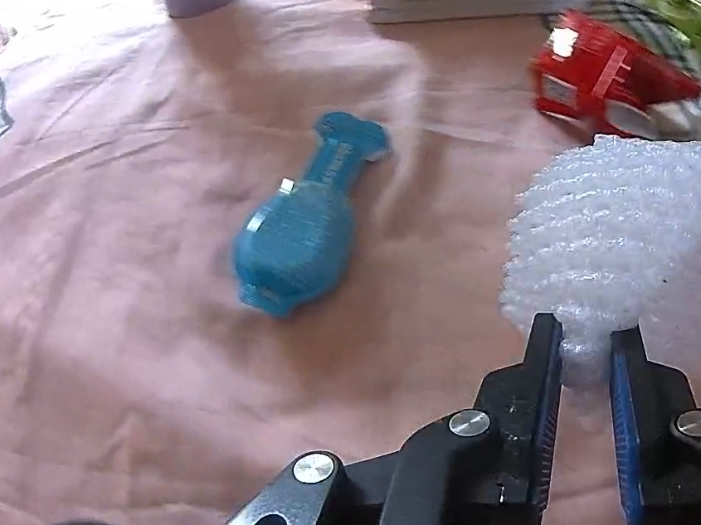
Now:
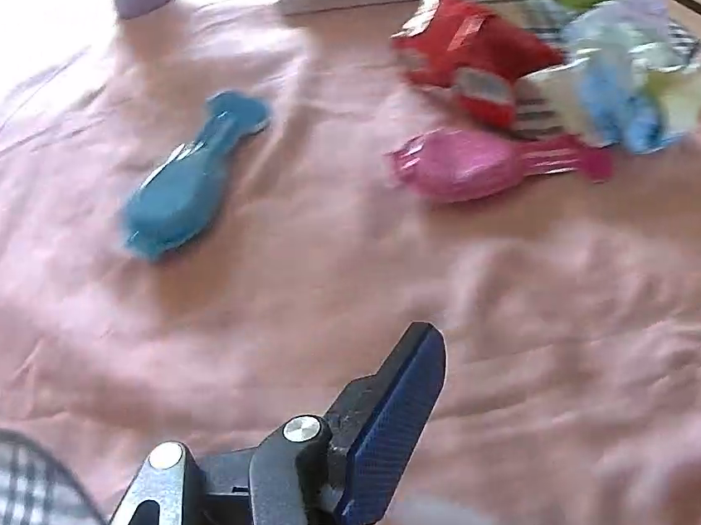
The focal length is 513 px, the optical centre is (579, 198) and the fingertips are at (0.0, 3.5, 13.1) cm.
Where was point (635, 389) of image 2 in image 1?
out of view
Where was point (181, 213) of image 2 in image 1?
[313, 261]
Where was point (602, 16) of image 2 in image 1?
out of view
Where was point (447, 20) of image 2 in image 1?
[595, 49]
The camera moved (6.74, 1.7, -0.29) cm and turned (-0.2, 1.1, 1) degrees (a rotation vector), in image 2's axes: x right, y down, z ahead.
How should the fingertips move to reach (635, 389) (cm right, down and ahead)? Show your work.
In image 1: out of view, so can't triangulate
Depth: about 17.3 cm
Right of the camera: about 2.0 cm
Down from the camera: about 6.8 cm
Offset = (right, down, depth) - fingertips = (2.0, 6.8, 17.3) - (0.0, 3.5, 13.1) = (2.0, 3.3, 4.2) cm
Would the fingertips close on that exact spot? no
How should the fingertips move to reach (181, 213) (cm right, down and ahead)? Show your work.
In image 1: (313, 261)
Lens distortion: too large to triangulate
Depth: about 16.6 cm
Right of the camera: about -16.6 cm
Down from the camera: about 0.6 cm
Offset = (right, down, depth) - fingertips = (-16.6, 0.6, 16.6) - (0.0, 3.5, 13.1) = (-16.6, -2.9, 3.5) cm
Would the fingertips close on that exact spot? no
